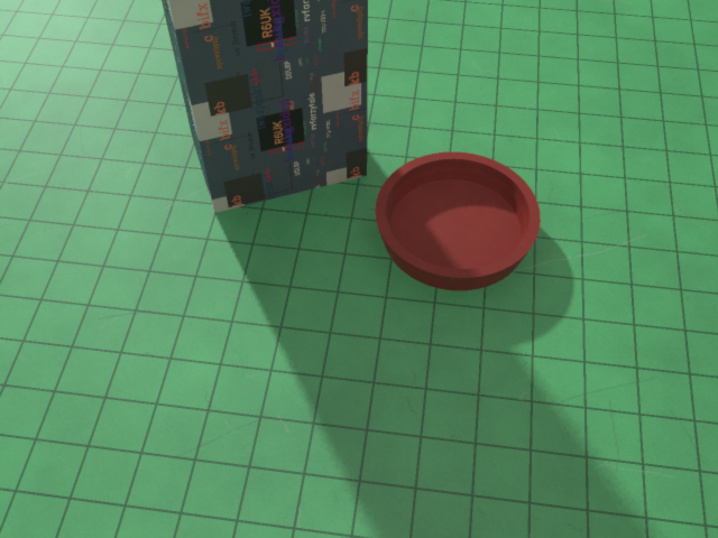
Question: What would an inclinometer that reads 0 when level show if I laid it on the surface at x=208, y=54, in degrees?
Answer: 90 deg

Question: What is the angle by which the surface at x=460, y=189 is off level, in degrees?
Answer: 0 deg

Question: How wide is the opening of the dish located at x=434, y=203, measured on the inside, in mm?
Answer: 63 millimetres

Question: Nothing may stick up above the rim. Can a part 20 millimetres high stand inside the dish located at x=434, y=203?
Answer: No

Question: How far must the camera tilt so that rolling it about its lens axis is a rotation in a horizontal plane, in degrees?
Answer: 36 deg

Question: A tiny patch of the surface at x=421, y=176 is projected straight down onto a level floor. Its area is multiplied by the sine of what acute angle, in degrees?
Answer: 13 deg

